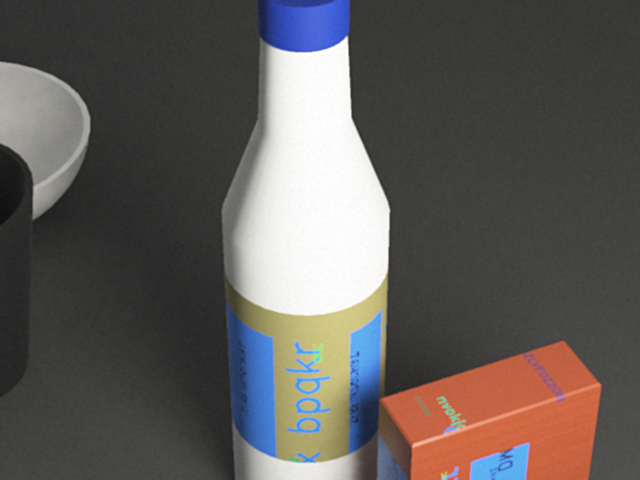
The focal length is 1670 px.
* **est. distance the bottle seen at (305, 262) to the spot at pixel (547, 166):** 30.6 centimeters
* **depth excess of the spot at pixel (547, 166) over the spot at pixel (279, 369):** 24.4 centimeters
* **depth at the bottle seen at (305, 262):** 57.4 centimeters
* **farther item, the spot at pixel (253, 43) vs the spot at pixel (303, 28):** the spot at pixel (253, 43)
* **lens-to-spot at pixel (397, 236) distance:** 80.7 centimeters
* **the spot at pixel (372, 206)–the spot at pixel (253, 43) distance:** 38.0 centimeters
